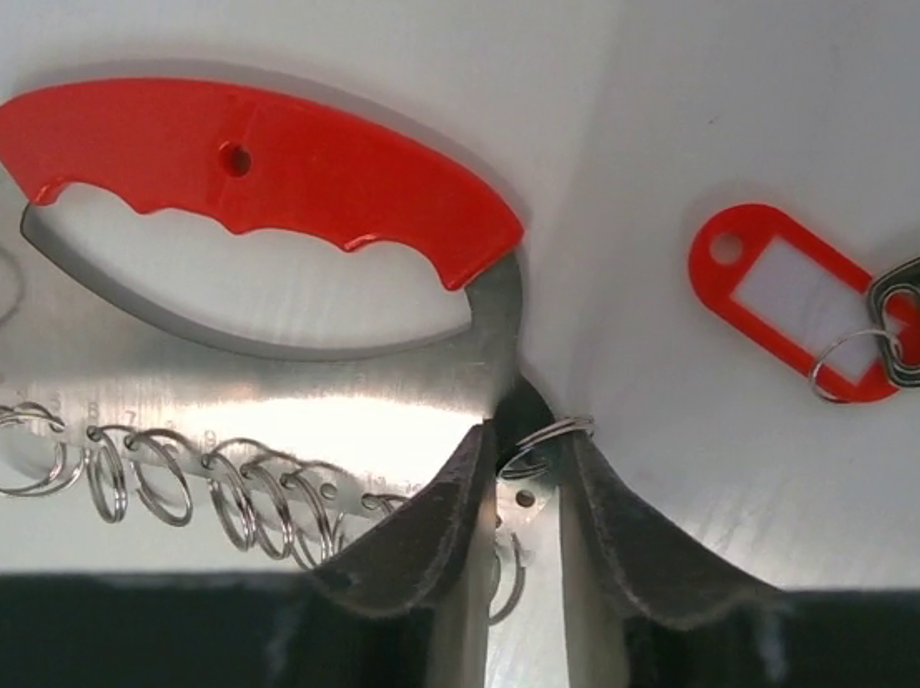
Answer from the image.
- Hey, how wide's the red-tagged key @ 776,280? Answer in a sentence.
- The red-tagged key @ 776,280 is approximately 2.2 centimetres in width.
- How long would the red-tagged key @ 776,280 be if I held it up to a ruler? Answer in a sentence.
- The overall length of the red-tagged key @ 776,280 works out to 4.2 centimetres.
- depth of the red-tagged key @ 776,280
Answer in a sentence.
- The red-tagged key @ 776,280 is at a depth of 13.6 centimetres.
